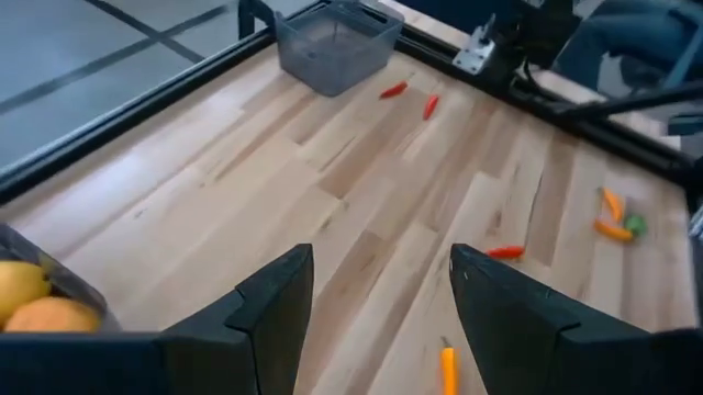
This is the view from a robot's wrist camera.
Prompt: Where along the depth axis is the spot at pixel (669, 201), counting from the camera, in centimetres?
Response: 56.4 centimetres

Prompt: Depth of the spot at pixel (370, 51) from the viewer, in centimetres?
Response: 56.0 centimetres

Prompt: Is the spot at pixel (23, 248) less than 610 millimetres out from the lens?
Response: Yes

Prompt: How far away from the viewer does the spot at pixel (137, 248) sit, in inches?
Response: 14.3 inches

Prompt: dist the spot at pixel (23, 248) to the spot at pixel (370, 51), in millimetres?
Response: 490 millimetres

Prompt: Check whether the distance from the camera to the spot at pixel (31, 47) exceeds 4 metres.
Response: No

